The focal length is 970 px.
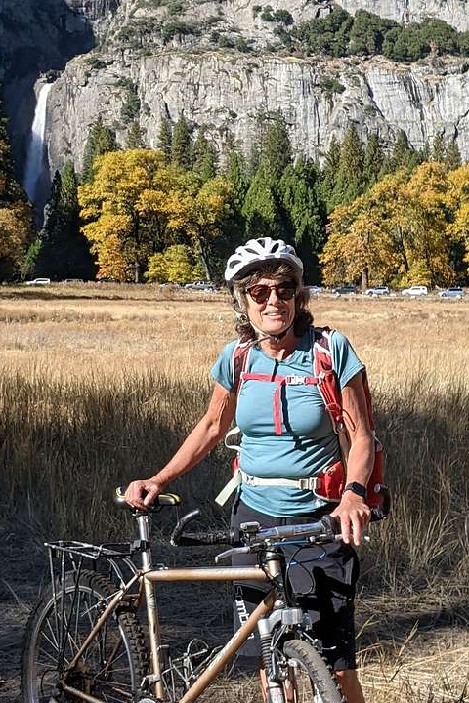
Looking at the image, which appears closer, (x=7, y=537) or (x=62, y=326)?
(x=7, y=537)

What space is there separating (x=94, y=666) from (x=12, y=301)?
148 feet

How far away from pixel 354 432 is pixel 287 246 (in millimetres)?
783

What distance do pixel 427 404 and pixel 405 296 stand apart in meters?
63.9

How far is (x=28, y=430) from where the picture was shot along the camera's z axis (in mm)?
10017

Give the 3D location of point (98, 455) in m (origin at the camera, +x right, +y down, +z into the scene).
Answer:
(-1.32, 0.99, 9.57)

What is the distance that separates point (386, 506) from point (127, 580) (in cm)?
112

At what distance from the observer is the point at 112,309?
4642 cm

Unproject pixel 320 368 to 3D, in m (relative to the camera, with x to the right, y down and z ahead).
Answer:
(0.32, 0.06, 3.68)

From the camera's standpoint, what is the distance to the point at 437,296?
73.1m

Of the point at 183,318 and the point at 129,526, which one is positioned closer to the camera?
the point at 129,526

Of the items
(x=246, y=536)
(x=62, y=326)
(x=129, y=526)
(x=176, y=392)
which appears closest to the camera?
(x=246, y=536)

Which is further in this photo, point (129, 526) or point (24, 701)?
point (129, 526)

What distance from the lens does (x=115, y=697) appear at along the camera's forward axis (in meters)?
4.20

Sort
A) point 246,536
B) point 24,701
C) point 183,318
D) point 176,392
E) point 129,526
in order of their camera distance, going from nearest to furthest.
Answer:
point 246,536
point 24,701
point 129,526
point 176,392
point 183,318

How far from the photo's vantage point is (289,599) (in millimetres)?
3421

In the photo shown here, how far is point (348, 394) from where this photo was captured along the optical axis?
3.63m

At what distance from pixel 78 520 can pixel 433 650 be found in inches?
132

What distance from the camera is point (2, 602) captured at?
6.81 metres

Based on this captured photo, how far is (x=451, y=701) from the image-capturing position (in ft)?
16.2

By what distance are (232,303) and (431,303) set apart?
5962 centimetres

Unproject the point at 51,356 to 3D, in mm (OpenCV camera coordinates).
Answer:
(-3285, 81, 17577)

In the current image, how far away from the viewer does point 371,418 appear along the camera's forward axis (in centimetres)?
364
